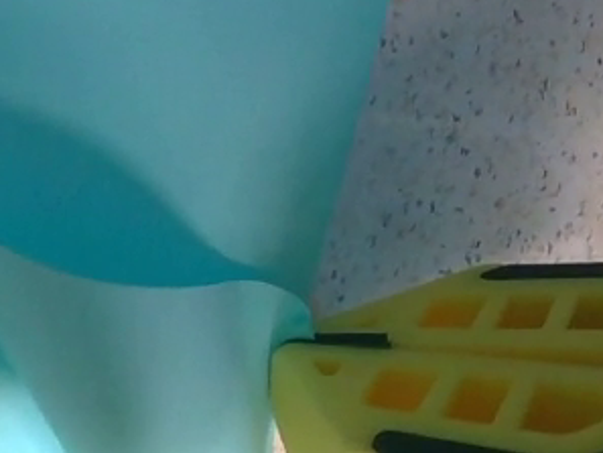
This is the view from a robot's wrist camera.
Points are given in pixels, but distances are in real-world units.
[INFO] range the spot at pixel 350,407 to the spot at pixel 297,100: 5.2 centimetres
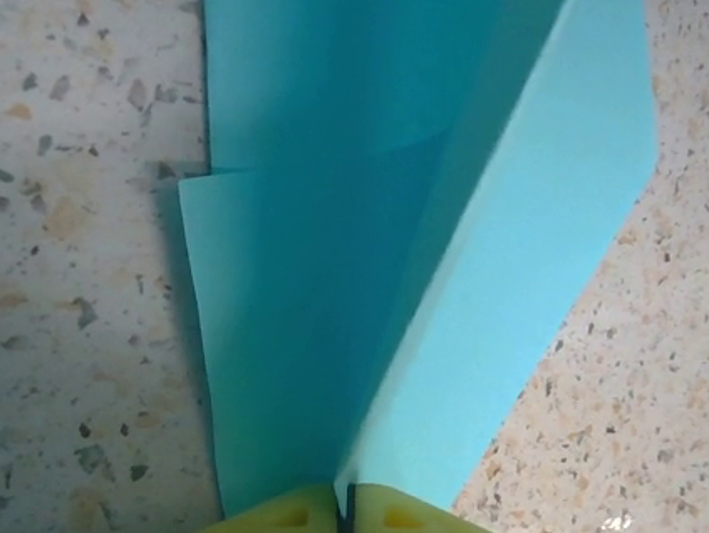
[INFO] range the spot at pixel 657,19 to the spot at pixel 607,377: 7.9 centimetres
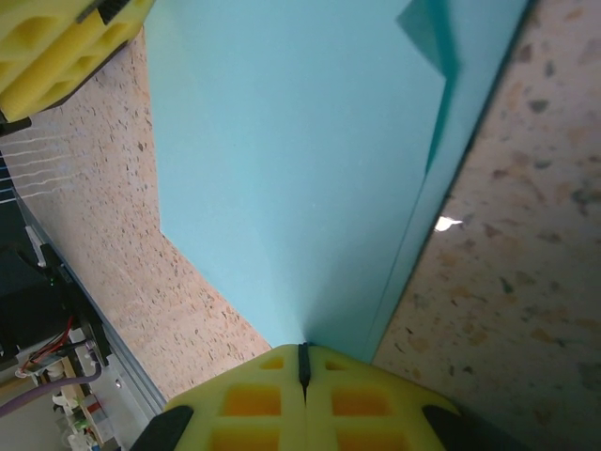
[INFO] range the spot at pixel 234,316 to the spot at pixel 213,252: 2.3 centimetres
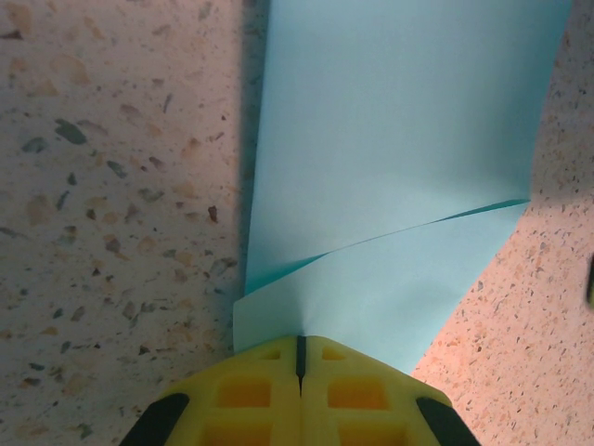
[INFO] range the spot at pixel 213,360 to the spot at pixel 586,317: 16.6 centimetres
